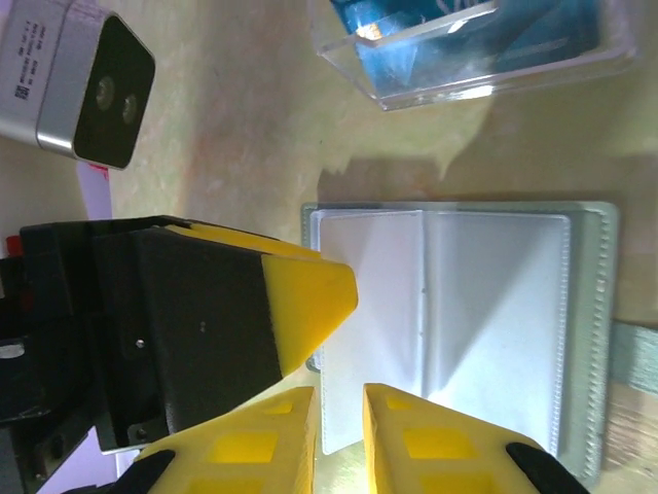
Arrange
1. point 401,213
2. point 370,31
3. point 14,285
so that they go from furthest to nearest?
point 401,213 > point 370,31 > point 14,285

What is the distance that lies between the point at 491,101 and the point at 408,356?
11.9 cm

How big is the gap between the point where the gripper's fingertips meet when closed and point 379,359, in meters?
0.117

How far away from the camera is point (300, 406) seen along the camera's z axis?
79 millimetres

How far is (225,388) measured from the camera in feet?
0.358

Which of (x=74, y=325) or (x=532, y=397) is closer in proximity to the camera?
(x=74, y=325)

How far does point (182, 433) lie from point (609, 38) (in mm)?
158

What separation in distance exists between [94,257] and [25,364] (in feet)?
0.112

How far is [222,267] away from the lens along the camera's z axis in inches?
4.18

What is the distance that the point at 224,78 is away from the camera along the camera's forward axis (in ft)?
0.999

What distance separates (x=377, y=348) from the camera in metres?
0.206

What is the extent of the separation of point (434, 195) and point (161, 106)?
0.320 m

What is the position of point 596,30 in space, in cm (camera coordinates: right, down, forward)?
(8.2, -6.7, 12.2)

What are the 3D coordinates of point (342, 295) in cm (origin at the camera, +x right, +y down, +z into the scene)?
(0.4, 1.5, 12.9)

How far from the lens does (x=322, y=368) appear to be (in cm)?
23.2

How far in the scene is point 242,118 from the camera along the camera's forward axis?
292mm

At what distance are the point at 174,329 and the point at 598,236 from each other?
137mm

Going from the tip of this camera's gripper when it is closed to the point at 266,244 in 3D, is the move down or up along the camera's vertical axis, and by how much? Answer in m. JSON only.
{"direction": "up", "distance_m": 0.038}

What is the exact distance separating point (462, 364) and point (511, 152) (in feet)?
0.297

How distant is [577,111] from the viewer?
13.9 centimetres

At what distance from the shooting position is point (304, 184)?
249 millimetres

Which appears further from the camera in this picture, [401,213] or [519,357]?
[401,213]

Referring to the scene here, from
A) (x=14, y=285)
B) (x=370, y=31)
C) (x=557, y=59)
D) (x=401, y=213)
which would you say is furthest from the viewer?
(x=401, y=213)

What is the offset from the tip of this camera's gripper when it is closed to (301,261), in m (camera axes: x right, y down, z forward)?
(-0.010, -0.032, 0.022)

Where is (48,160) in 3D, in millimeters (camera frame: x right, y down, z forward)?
(-94, -29, 132)

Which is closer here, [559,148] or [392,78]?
[559,148]

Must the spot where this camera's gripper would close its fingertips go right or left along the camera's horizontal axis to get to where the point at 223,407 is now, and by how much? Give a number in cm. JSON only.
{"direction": "left", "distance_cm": 3.2}
